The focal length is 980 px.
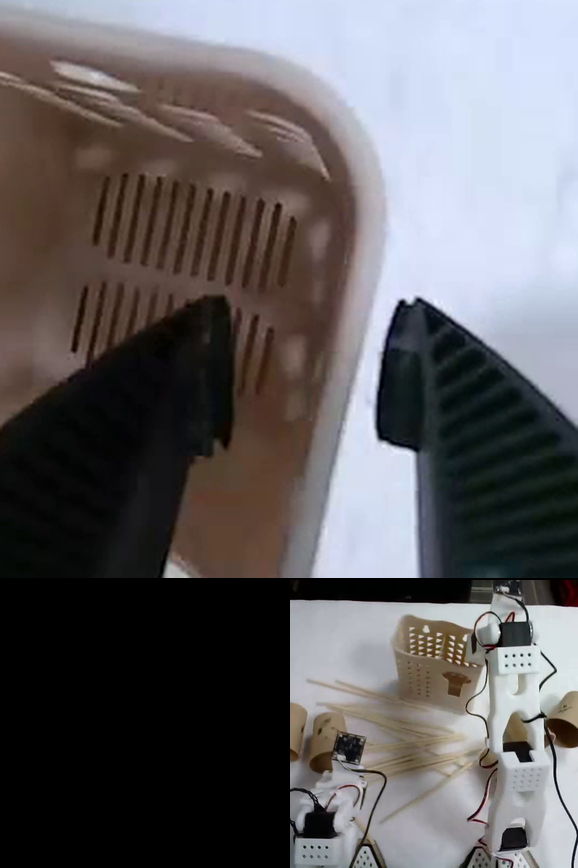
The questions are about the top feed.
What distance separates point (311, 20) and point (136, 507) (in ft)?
0.59

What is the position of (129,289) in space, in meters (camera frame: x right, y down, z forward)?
(-0.040, 0.000, 0.248)

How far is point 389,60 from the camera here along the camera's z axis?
0.25 m

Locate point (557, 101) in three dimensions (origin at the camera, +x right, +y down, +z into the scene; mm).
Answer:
(68, -48, 248)

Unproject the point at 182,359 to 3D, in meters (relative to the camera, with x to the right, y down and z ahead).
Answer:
(-0.014, 0.009, 0.125)

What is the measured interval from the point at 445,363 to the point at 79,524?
49 mm

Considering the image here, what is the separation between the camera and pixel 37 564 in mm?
90

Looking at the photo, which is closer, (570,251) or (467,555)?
(467,555)

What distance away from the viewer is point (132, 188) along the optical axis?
0.807ft

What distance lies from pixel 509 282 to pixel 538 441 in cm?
15.0

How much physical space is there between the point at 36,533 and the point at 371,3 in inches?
7.49

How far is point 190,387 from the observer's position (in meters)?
0.12

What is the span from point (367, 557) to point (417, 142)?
10.9 cm

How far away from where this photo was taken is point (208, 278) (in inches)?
9.65

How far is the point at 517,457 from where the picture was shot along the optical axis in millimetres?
105

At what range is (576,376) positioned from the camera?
0.25 m

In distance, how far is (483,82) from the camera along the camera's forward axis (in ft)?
0.82

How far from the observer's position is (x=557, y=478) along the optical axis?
0.332ft

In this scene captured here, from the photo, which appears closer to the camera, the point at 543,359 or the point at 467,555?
the point at 467,555

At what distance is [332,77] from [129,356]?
0.487ft
